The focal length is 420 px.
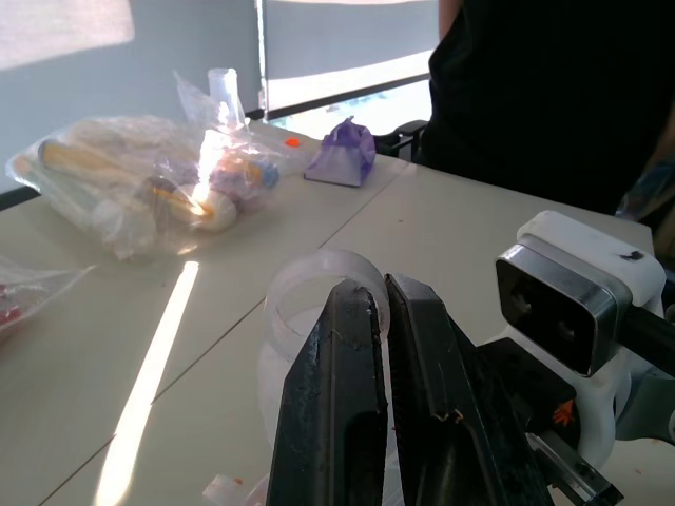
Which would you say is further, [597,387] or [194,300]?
[194,300]

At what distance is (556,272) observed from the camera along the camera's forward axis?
0.451ft

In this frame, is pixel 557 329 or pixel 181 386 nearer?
pixel 557 329

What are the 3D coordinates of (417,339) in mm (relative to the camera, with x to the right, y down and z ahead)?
(14, 15, 72)

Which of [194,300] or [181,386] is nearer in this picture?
[181,386]

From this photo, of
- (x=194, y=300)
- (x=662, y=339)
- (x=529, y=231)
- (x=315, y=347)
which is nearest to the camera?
(x=315, y=347)

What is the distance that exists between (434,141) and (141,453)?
2.260 ft

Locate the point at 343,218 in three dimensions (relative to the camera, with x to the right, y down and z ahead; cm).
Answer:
(1.3, -4.8, 57.5)

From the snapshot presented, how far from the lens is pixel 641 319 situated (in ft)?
0.424

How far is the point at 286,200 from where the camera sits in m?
0.606

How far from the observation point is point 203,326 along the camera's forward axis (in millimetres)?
396

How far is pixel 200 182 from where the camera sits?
1.665 ft

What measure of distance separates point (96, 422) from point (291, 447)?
32.1 centimetres

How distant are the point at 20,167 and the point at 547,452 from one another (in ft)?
2.103

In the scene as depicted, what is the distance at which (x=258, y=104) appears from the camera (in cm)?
108.1

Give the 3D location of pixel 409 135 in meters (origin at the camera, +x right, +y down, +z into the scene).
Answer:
(0.219, -0.343, 1.203)

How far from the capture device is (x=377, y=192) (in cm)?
65.3

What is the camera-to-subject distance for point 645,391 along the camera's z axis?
190mm

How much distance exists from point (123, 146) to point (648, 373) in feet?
1.880

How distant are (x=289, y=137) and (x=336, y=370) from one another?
0.780 meters

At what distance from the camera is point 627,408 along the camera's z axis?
0.191m

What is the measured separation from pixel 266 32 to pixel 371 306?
3.631 feet

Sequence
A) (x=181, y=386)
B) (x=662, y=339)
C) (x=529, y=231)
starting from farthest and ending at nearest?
(x=181, y=386), (x=529, y=231), (x=662, y=339)
